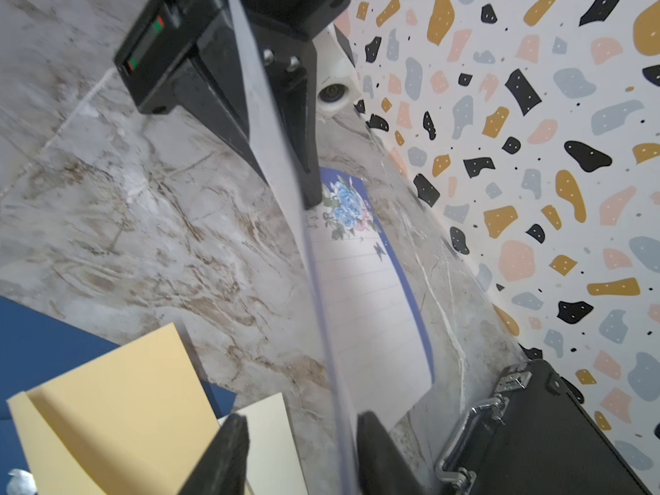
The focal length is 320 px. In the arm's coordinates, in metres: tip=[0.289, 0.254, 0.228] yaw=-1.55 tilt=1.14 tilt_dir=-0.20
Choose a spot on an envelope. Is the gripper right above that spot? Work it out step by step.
Envelope: at (116, 425)
Where the gripper would land: (190, 469)
Offset right in the image ≈ -0.059 m
Offset up in the image ≈ 0.022 m
Image right, in the arm's axes = (cos(yaw), sin(yaw)) = (cos(-1.55), sin(-1.55)) = (0.021, -1.000)
Image up, in the arm's axes = (-sin(yaw), cos(yaw)) = (1.000, 0.021)
Move = offset right × image right + offset up × image up = -0.059 × (0.021, -1.000) + 0.022 × (1.000, 0.021) = (0.021, 0.059) m
Goal = tip + move = (0.289, 0.254) + (0.021, 0.059) = (0.310, 0.313) m
Length of the move = √(0.021² + 0.059²) = 0.063 m
Lined up (within 0.02 m)? 0.063 ≥ 0.02, so no
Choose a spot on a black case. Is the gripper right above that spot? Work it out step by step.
Black case: at (556, 483)
Where the gripper would land: (190, 469)
Offset right in the image ≈ 0.343 m
Offset up in the image ≈ -0.004 m
Image right, in the arm's axes = (cos(yaw), sin(yaw)) = (cos(-1.55), sin(-1.55)) = (0.021, -1.000)
Image up, in the arm's axes = (-sin(yaw), cos(yaw)) = (1.000, 0.021)
Move = offset right × image right + offset up × image up = 0.343 × (0.021, -1.000) + (-0.004) × (1.000, 0.021) = (0.003, -0.343) m
Goal = tip + move = (0.289, 0.254) + (0.003, -0.343) = (0.292, -0.089) m
Length of the move = √(0.003² + (-0.343)²) = 0.343 m
Lined up (within 0.02 m)? 0.343 ≥ 0.02, so no
